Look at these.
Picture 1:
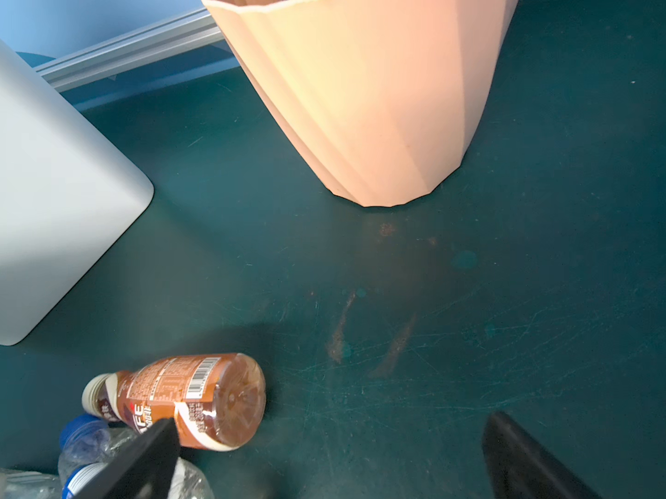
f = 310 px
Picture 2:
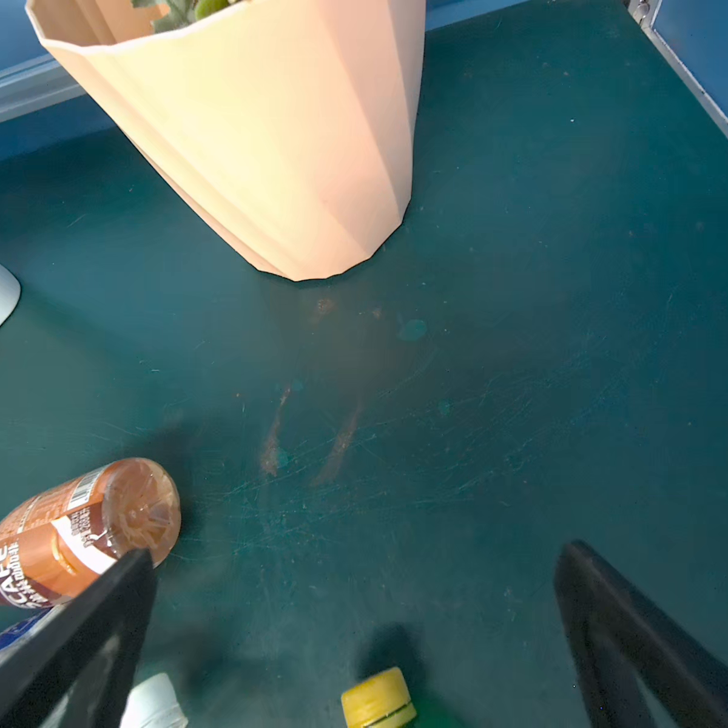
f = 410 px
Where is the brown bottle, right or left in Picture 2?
Left.
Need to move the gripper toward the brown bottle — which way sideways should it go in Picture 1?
Left.
